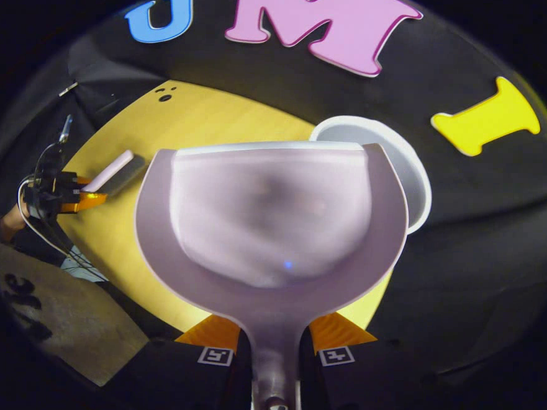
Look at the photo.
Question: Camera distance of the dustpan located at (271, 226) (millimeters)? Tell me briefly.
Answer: About 160 millimetres.

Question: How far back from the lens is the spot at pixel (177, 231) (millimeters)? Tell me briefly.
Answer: The depth is 155 millimetres.

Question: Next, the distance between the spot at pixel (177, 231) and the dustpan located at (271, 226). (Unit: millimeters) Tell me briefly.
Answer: About 81 millimetres apart.

